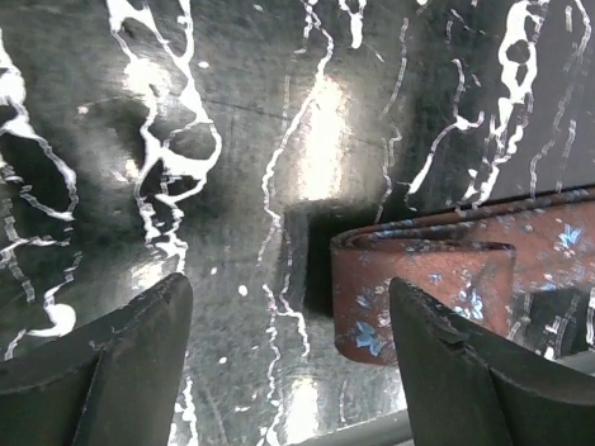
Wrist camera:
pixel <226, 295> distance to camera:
0.187 m
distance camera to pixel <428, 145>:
0.213 m
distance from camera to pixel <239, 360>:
0.199 m
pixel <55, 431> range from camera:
0.064 m
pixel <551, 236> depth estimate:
0.251 m
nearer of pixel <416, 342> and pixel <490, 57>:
pixel <416, 342>
